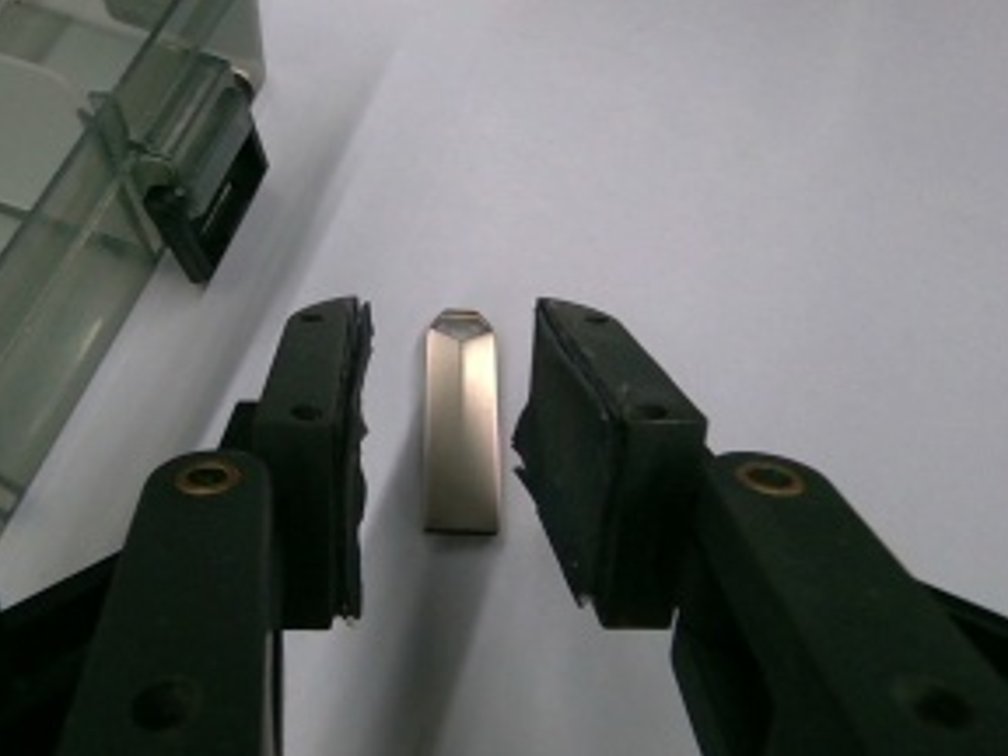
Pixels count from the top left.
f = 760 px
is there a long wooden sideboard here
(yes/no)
no
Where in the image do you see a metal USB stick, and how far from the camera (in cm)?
(463, 421), 12.9 centimeters
